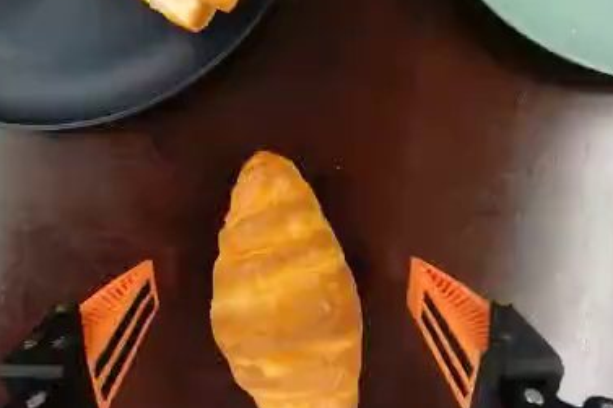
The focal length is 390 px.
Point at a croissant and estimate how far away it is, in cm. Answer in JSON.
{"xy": [286, 306], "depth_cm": 15.7}
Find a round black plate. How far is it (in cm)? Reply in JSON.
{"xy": [12, 31], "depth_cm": 19.5}
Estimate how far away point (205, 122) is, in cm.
19.8
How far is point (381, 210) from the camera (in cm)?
19.9
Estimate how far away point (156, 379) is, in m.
0.203
